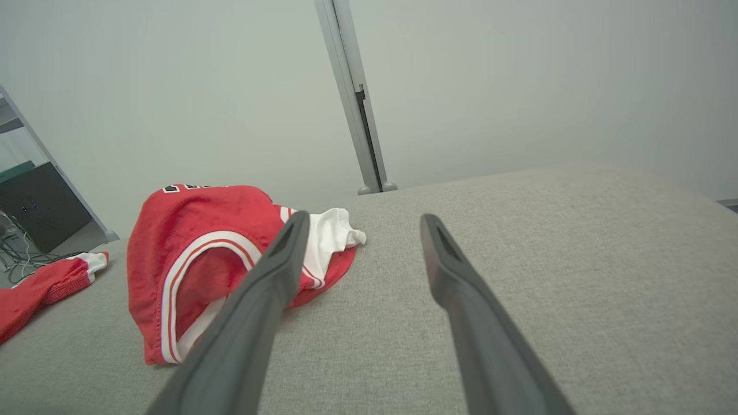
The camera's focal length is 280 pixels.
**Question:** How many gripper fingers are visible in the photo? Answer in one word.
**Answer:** Two

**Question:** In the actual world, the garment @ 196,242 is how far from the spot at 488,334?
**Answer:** 24.7 cm

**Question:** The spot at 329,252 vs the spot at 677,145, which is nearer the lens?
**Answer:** the spot at 329,252

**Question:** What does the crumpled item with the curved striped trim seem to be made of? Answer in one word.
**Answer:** Fabric

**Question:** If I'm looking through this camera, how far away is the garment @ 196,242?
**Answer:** 23.9 cm

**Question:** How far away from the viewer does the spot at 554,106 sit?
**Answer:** 62.2 cm

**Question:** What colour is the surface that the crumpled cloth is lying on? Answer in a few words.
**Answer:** Greyish beige

